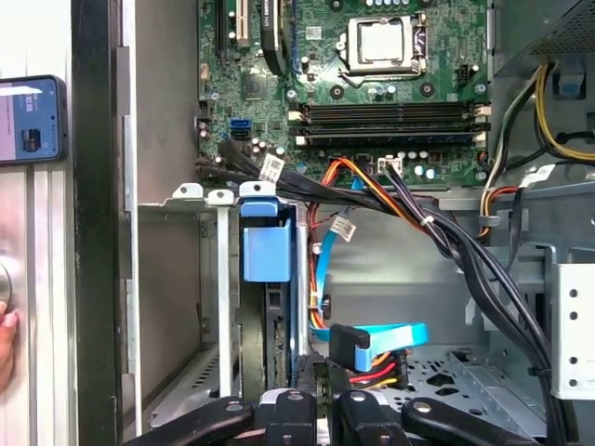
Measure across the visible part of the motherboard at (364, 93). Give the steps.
True size: about 24.5 cm
Edges: (199, 93), (488, 93)
Size in the image = 488 - 199 = 289 px
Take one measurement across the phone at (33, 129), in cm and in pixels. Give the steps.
True size: about 8.0 cm
Edges: (33, 76), (33, 163)
Size in the image = 163 - 76 = 87 px
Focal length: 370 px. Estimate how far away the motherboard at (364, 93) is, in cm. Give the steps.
Depth = focal length * true size / size in the image = 370 * 24.5 / 289 = 31.4 cm
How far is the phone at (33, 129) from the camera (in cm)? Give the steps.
Depth = focal length * true size / size in the image = 370 * 8.0 / 87 = 34.0 cm
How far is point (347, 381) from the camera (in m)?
0.131
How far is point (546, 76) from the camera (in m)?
0.285
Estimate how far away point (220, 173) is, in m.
0.267
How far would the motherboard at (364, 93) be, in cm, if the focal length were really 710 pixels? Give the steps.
Depth = focal length * true size / size in the image = 710 * 24.5 / 289 = 60.2 cm
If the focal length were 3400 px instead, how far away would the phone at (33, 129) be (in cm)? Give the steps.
Depth = focal length * true size / size in the image = 3400 * 8.0 / 87 = 312.6 cm
